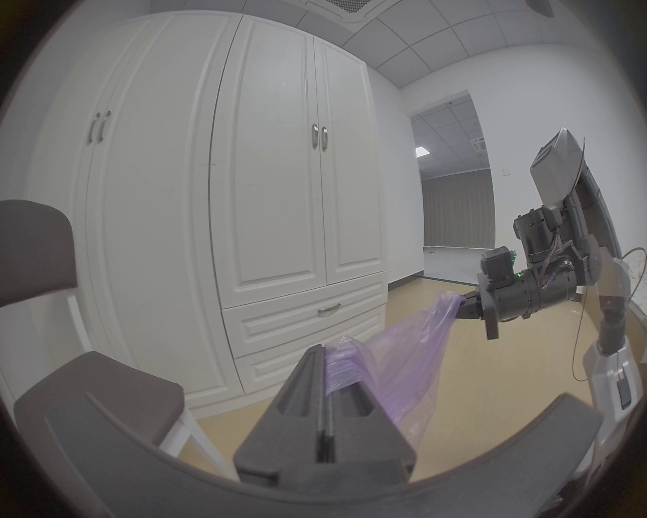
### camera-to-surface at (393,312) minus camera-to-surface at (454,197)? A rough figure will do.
Around -3.04 m

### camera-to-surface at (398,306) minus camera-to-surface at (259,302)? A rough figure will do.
Around 0.91 m

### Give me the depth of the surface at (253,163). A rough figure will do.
Around 0.50 m

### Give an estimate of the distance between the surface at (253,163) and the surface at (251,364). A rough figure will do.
Around 0.69 m

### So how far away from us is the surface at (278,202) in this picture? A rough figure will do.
Around 0.56 m

